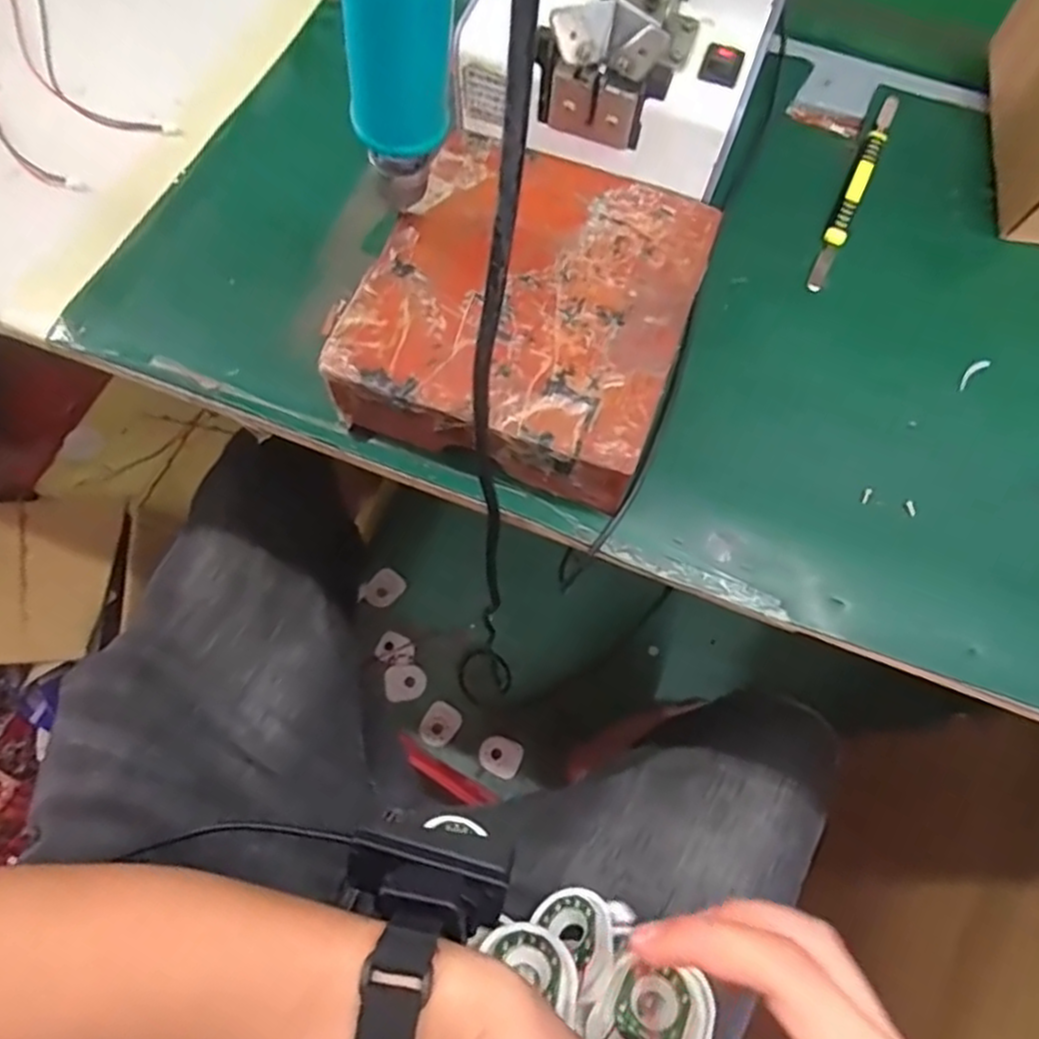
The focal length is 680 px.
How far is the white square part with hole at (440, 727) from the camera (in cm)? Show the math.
Edge pixels: (452, 705), (427, 745)
Actual span parallel to the image plane ≈ 6.7 cm
Span in the image = √((452 - 427)² + (745 - 705)²) = 47 px
Distance from the camera = focal length · actual span / span in the image = 680 · 6.7 / 47 = 96.9 cm
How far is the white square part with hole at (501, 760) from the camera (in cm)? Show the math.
Edge pixels: (479, 748), (520, 765)
Actual span parallel to the image plane ≈ 6.3 cm
Span in the image = √((520 - 479)² + (765 - 748)²) = 44 px
Distance from the camera = focal length · actual span / span in the image = 680 · 6.3 / 44 = 97.4 cm
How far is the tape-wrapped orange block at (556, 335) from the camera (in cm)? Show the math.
Edge pixels: (356, 285), (666, 389)
Actual span parallel to the image plane ≈ 14.5 cm
Span in the image = √((666 - 356)² + (389 - 285)²) = 327 px
Distance from the camera = focal length · actual span / span in the image = 680 · 14.5 / 327 = 30.2 cm
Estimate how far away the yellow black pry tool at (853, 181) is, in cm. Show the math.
Edge pixels: (895, 95), (811, 292)
Actual span parallel to the image plane ≈ 11.4 cm
Span in the image = √((895 - 811)² + (292 - 95)²) = 214 px
Distance from the camera = focal length · actual span / span in the image = 680 · 11.4 / 214 = 36.2 cm
